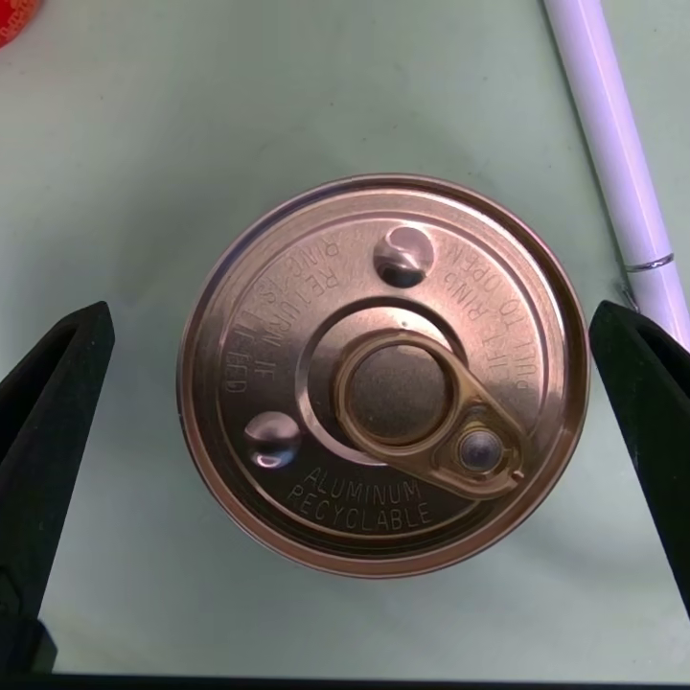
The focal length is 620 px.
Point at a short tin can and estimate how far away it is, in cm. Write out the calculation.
Pixel: (384, 375)
Edges: (178, 376), (587, 376)
Size in pixels = 587 - 178 = 409 px
Actual size ≈ 7.1 cm
Depth = focal length · actual size / size in pixels = 620 · 7.1 / 409 = 10.8 cm
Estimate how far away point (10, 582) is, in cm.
7.5
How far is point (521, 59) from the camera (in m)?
0.128
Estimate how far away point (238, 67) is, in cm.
12.6
